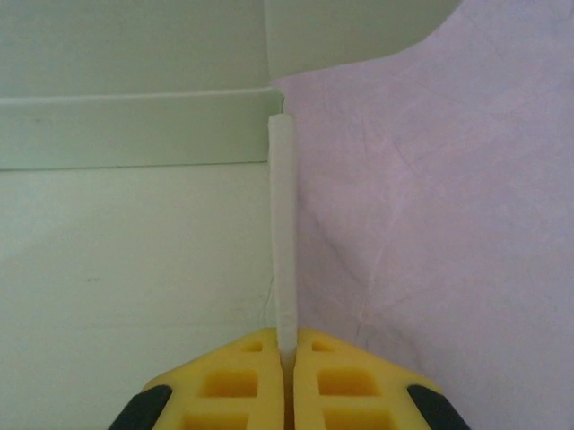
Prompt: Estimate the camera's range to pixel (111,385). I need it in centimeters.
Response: Approximately 11.9 centimeters.

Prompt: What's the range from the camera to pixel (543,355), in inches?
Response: 4.3 inches, roughly.

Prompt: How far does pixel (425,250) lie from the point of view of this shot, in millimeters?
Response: 118 millimeters.

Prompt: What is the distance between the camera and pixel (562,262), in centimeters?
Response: Pixel (562,262) sits about 11.3 centimeters away.

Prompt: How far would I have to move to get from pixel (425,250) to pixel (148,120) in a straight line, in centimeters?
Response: The distance is about 10.6 centimeters.

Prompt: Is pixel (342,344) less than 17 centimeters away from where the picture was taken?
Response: Yep.

